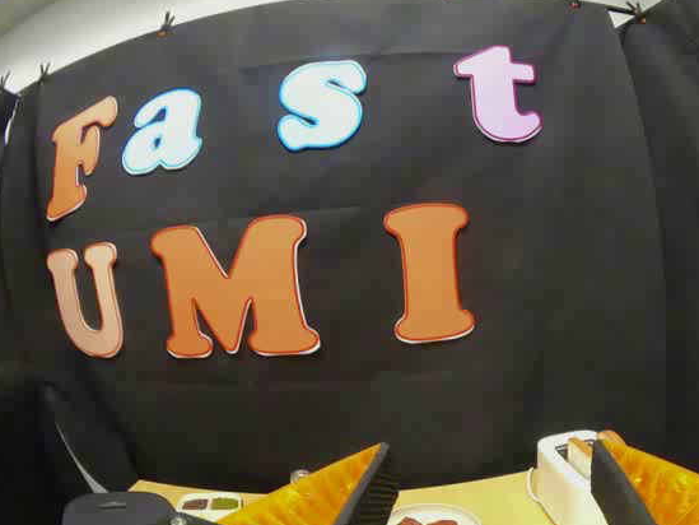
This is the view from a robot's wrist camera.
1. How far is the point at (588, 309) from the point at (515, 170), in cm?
38.1 cm
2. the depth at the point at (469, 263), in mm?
787 mm
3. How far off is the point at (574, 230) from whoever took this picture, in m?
0.759 m
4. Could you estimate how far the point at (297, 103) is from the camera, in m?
0.817 m
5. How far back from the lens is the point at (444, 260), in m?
0.790 m
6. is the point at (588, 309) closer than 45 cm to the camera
no
